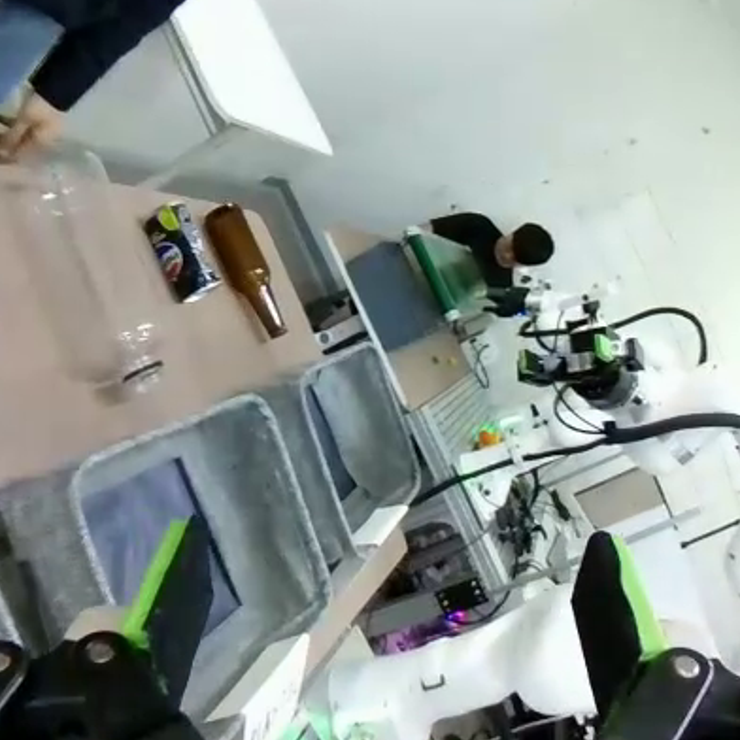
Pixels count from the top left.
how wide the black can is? ~5.7 cm.
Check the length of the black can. ~11.3 cm.
